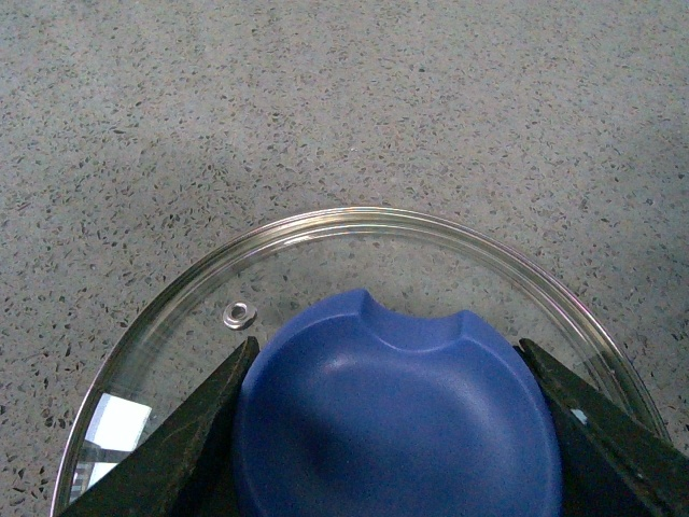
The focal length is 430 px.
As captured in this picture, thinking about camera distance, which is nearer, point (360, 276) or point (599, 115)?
point (360, 276)

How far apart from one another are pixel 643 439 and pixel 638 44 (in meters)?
0.261

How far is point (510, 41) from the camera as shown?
23.7 centimetres

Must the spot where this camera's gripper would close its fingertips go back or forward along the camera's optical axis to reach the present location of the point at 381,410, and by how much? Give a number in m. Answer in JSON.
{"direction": "back", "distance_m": 0.018}

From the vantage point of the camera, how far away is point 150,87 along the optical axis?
0.661 feet

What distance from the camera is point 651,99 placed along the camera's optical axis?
0.702 ft

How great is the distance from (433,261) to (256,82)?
12.5 centimetres

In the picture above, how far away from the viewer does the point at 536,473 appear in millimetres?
71

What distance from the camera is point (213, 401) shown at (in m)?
0.075

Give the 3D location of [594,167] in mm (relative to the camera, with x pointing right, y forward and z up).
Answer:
(110, 186, 43)

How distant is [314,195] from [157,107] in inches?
3.51

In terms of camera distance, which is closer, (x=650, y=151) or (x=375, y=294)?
(x=375, y=294)

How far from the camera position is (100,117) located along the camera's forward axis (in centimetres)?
18.9

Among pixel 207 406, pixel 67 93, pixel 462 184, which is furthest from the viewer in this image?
pixel 67 93

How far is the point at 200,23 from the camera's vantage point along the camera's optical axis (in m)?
0.232

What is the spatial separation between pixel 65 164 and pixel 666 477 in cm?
20.8

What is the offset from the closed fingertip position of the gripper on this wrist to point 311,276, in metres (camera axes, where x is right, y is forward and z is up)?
(-0.020, 0.047, 0.017)

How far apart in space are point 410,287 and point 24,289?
130 millimetres

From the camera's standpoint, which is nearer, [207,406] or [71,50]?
[207,406]

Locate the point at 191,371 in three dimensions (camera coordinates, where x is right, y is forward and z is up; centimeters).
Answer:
(-4.6, 13.0, -3.2)

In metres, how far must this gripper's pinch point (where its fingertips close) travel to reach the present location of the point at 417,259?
0.060

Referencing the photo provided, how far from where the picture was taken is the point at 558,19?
0.252 m

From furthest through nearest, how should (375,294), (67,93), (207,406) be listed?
(67,93) > (375,294) > (207,406)

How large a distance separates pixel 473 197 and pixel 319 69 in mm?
104

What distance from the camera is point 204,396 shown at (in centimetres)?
7.7

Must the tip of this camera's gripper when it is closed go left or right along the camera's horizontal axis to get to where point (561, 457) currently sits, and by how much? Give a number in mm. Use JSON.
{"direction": "right", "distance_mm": 33}

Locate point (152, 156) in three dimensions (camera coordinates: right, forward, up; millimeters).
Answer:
(-79, 178, 45)
